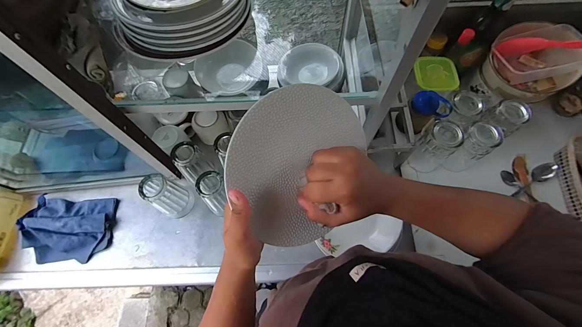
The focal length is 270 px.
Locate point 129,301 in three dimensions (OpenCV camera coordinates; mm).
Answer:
(-861, 736, 1435)

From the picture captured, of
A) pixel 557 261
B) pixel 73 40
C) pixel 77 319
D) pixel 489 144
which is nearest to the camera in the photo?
pixel 557 261

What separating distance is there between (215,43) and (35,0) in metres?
0.279

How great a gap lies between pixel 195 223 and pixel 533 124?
90.5 centimetres

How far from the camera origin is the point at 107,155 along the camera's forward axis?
0.662 m

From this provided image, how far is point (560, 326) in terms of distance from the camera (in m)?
0.198

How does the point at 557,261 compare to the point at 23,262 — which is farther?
the point at 23,262

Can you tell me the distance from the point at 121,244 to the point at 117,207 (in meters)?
0.092

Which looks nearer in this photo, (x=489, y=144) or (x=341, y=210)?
(x=341, y=210)

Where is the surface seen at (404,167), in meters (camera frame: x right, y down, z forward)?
(0.281, 0.010, 0.665)

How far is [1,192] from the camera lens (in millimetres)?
616

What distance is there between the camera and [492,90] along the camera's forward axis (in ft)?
2.160

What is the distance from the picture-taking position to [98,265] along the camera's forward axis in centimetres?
59.3

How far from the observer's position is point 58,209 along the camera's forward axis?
0.627 meters

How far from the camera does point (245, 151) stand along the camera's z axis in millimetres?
300

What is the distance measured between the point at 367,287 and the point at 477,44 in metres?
0.677

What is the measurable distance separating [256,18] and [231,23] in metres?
0.246

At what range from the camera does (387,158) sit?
672 mm

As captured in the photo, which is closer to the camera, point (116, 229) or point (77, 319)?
point (116, 229)

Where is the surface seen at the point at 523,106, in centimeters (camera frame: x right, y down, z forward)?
(49.5, -12.2, 57.2)

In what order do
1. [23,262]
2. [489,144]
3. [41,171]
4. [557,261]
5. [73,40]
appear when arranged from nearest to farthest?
[557,261] < [73,40] < [489,144] < [23,262] < [41,171]

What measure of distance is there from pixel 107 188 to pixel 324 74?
610 mm

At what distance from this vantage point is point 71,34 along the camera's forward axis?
44.6 cm
